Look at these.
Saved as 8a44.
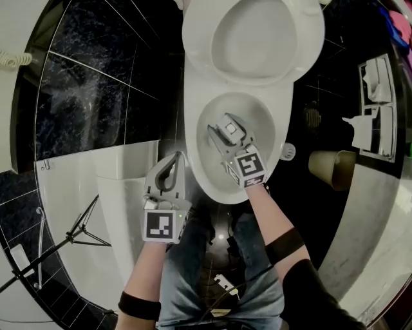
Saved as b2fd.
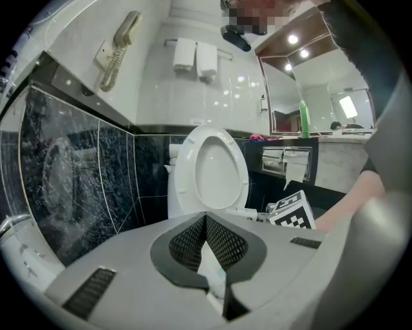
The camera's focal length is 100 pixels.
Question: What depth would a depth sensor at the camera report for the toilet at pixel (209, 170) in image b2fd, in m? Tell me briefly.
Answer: About 0.452 m from the camera.

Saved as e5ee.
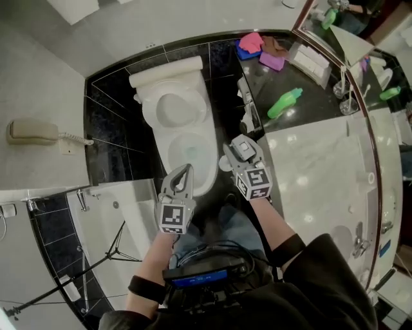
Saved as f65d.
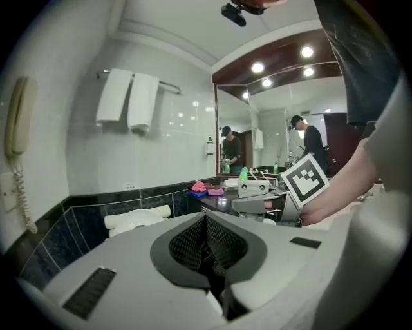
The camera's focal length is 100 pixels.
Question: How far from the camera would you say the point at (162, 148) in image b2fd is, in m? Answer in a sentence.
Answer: The depth is 0.580 m.

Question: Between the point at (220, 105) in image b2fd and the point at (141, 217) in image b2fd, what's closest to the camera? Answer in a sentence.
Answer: The point at (141, 217) in image b2fd is nearer.

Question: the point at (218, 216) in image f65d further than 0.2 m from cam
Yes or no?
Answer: No.

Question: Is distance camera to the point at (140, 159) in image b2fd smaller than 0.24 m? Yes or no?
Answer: No.

